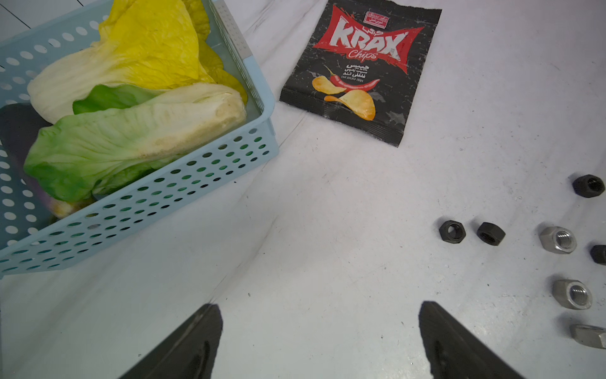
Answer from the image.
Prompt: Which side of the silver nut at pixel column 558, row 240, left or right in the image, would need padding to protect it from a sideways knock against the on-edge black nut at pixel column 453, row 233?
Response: Left.

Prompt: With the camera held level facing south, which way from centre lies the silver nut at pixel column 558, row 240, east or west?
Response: West.

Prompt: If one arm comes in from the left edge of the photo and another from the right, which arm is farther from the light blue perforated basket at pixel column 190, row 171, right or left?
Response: Right.

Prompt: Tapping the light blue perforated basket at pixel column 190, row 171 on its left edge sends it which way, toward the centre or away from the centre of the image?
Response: Toward the centre.

